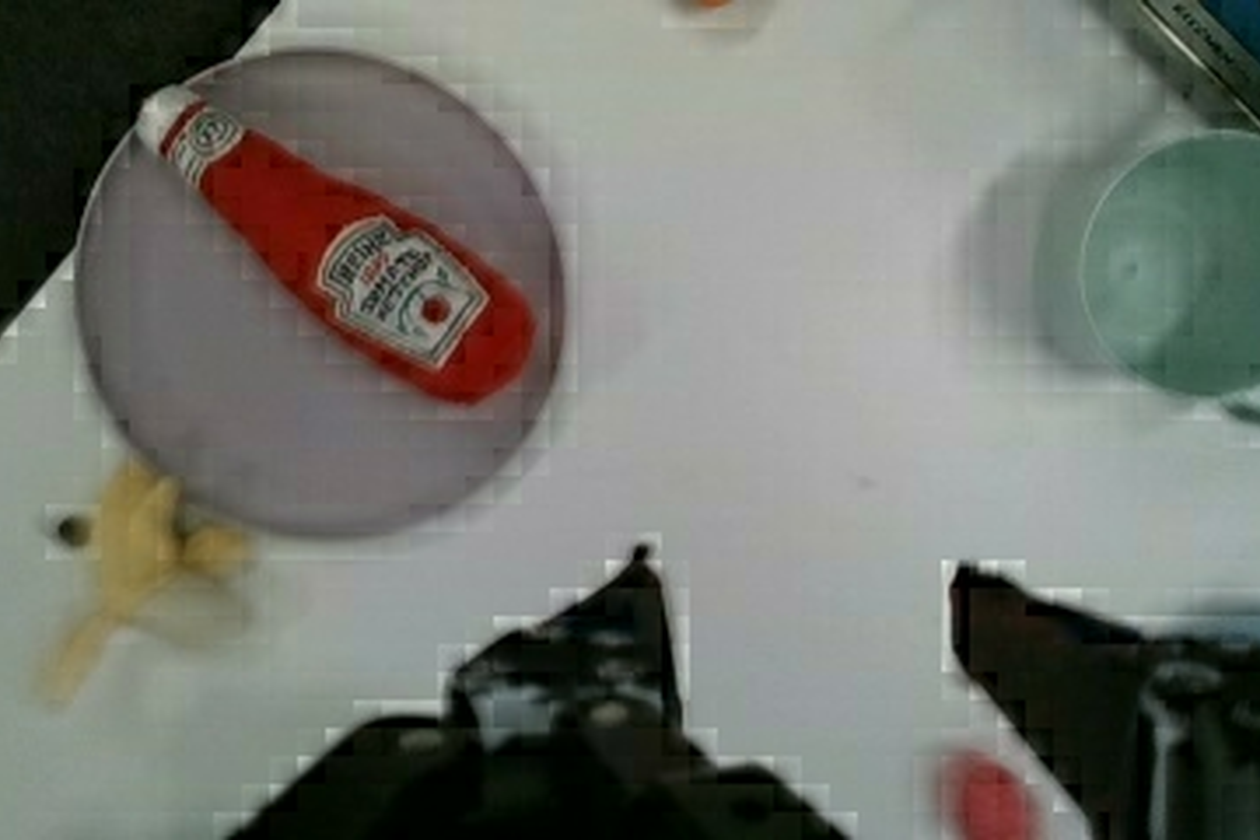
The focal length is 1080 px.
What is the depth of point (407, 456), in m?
0.533
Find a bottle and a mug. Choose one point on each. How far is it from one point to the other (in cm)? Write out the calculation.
Bottle: pixel (348, 278), depth: about 48.2 cm
Mug: pixel (1209, 264), depth: about 52.5 cm
Difference across the image: about 40.6 cm
Depth difference = 52.5 - 48.2 = 4.3 cm
Distance = sqrt(difference across the image^2 + depth difference^2) = sqrt(40.6^2 + 4.3^2) = 40.8 cm
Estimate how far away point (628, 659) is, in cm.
12.5
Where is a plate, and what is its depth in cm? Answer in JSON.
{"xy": [253, 435], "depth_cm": 52.9}
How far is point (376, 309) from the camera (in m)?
0.483
